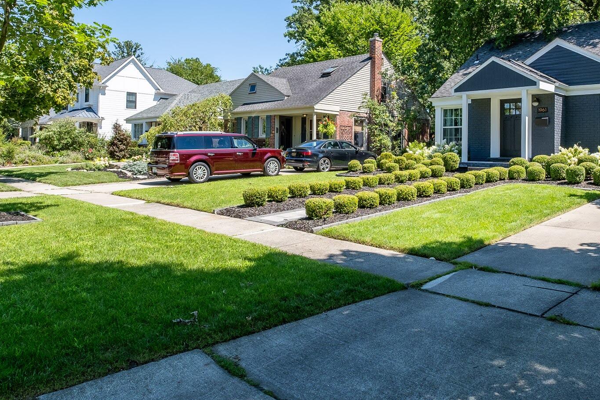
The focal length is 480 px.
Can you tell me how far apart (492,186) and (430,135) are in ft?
47.5

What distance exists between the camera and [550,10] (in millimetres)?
19588

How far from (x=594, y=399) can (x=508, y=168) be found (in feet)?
43.6

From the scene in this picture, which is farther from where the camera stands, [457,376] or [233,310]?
[233,310]

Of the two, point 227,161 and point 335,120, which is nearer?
point 227,161

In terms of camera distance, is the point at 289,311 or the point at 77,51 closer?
the point at 289,311

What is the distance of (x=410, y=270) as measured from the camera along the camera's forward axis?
6.23 meters

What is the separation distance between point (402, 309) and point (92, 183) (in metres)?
15.6

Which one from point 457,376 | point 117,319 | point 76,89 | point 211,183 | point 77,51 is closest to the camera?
point 457,376

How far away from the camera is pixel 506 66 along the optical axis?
16.9 m

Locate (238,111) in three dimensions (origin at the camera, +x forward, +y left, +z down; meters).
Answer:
(29.80, 3.75, -5.64)

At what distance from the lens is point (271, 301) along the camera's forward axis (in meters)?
5.02

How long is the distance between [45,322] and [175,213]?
6.39m

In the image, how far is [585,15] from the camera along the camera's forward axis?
2485 centimetres

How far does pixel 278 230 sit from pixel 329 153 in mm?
12535

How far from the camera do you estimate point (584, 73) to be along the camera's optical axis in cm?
1669

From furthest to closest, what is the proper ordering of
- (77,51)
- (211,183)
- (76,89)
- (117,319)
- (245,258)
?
1. (76,89)
2. (211,183)
3. (77,51)
4. (245,258)
5. (117,319)

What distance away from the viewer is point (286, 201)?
1168cm

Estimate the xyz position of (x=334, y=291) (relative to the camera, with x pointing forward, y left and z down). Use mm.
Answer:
(5362, -399, 956)

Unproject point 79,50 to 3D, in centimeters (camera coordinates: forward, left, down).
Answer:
(941, 427, -296)

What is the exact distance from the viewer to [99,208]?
1146 centimetres

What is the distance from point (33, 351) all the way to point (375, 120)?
22826 millimetres

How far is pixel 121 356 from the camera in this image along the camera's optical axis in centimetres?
394
